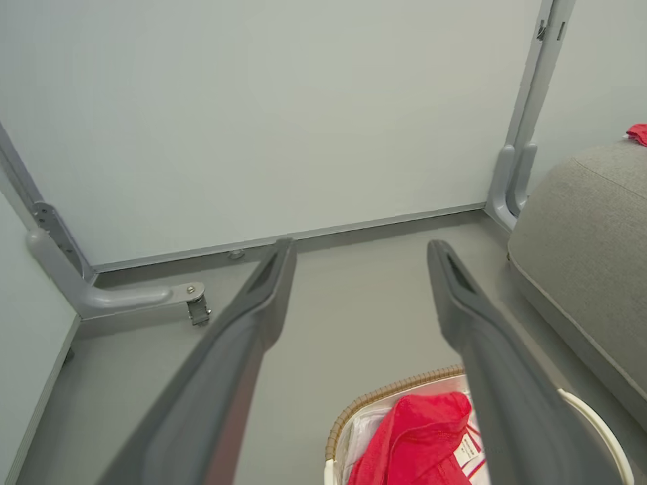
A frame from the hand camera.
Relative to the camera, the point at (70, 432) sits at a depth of 54.1 cm.
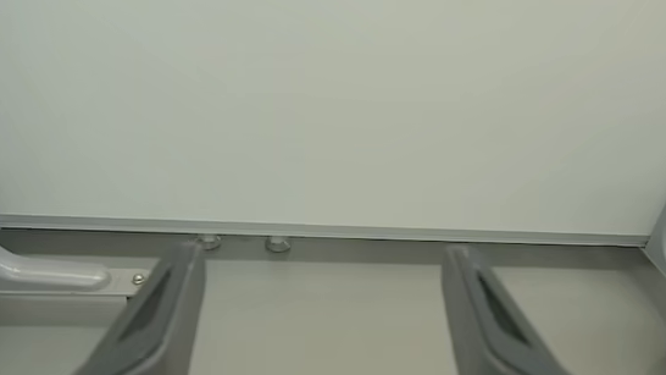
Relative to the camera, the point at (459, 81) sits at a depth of 78.2 cm.
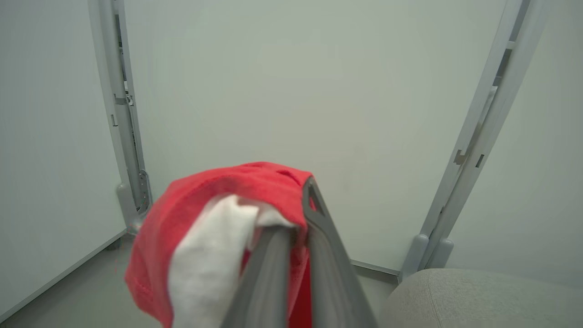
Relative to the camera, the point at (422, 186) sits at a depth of 61.7 cm.
